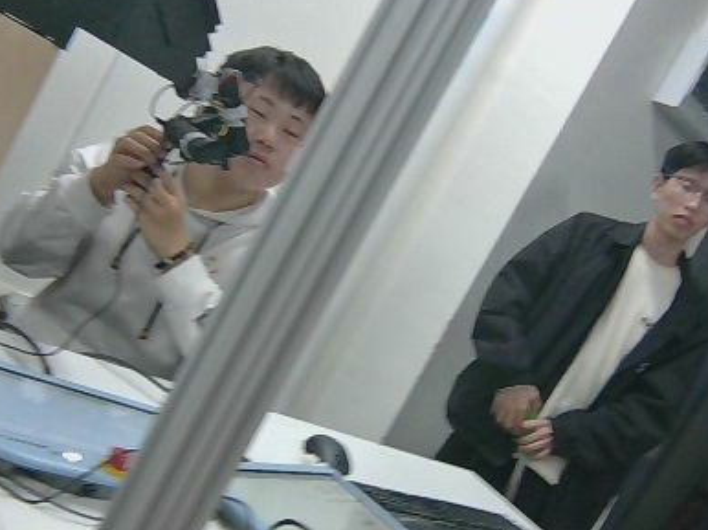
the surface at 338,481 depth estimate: 1.26 metres
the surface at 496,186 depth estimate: 2.59 metres
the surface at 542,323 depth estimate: 1.99 metres
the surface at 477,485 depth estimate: 1.79 metres
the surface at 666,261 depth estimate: 1.94 metres
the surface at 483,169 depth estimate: 2.64 metres
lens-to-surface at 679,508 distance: 1.16 metres
